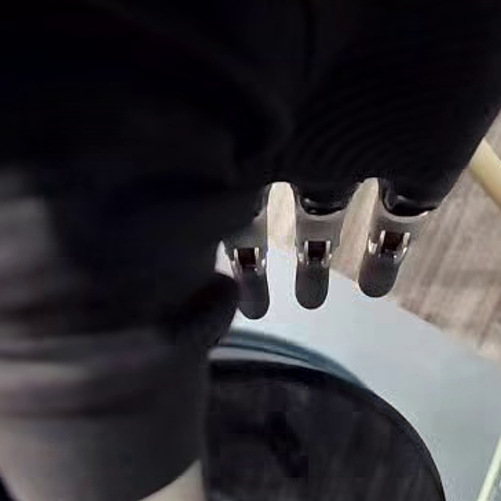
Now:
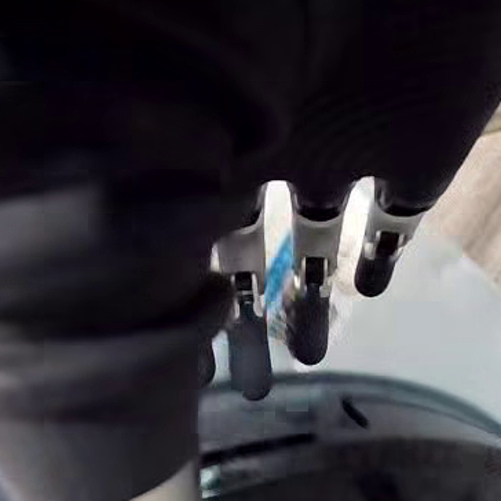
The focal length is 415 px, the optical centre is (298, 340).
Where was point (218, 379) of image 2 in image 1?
hidden
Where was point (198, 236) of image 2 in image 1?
on the gripper
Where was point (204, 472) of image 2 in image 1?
hidden
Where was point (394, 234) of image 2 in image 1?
on the gripper
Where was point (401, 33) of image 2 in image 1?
on the gripper
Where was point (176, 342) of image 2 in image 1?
on the gripper
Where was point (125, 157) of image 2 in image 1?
on the gripper
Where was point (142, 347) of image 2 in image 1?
on the gripper
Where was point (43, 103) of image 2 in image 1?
on the gripper
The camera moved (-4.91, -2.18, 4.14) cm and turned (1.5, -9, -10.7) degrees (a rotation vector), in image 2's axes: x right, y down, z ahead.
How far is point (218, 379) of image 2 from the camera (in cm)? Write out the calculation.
Same point in image 1: hidden, so can't triangulate
Estimated depth ~ 14.1 cm
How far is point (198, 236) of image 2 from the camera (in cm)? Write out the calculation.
Same point in image 1: it moves with the camera, so can't triangulate
Estimated depth ~ 5.2 cm
